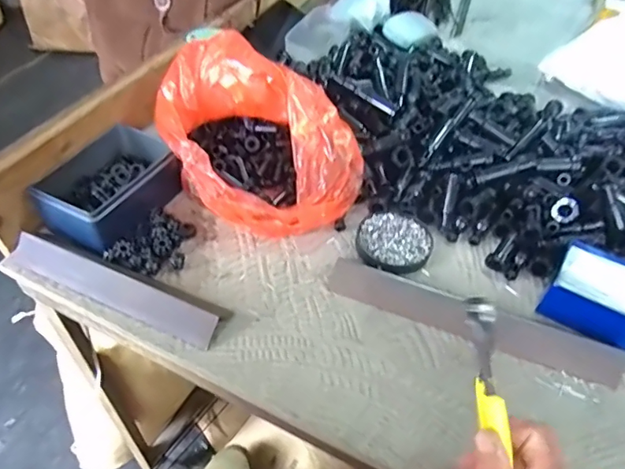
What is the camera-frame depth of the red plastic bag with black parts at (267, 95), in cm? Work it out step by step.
Edge pixels: (162, 79), (352, 204)
True size across the line of sight ≈ 26.0 cm
Size in pixels = √((352 − 162)² + (204 − 79)²) = 227 px
Focal length ≈ 490 px
Depth = focal length × true size / size in pixels = 490 × 26.0 / 227 = 56.1 cm
